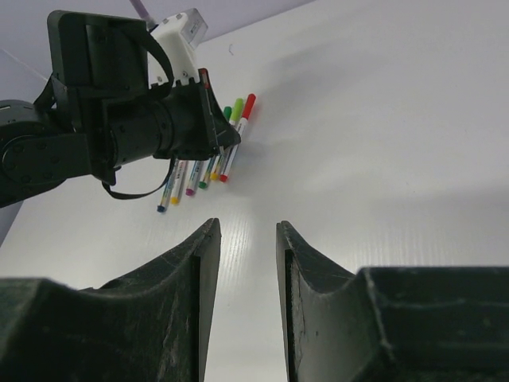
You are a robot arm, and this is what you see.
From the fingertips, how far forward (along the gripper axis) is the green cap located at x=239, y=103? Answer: 329 mm
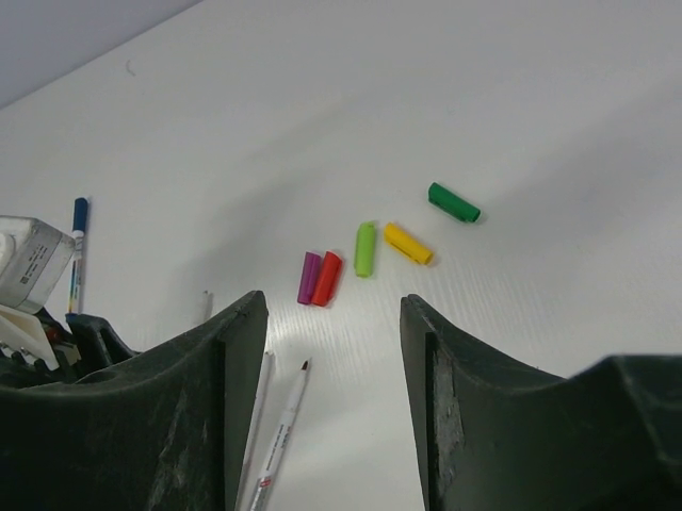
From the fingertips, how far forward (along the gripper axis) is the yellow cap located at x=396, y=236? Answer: 124 mm
